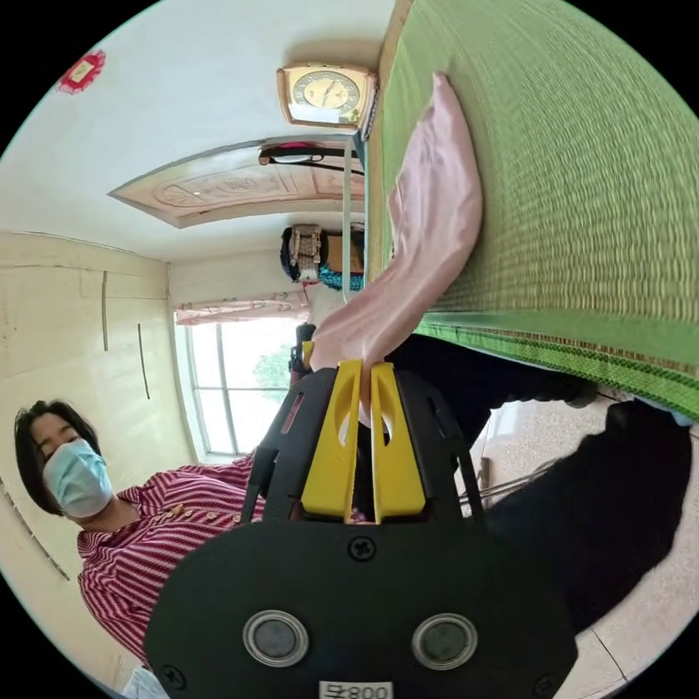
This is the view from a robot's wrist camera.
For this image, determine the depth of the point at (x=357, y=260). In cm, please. 242 cm
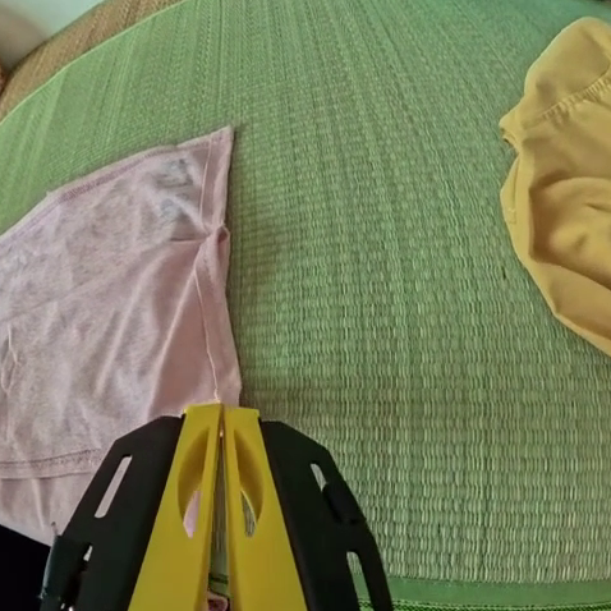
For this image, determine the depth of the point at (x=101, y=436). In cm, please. 24 cm
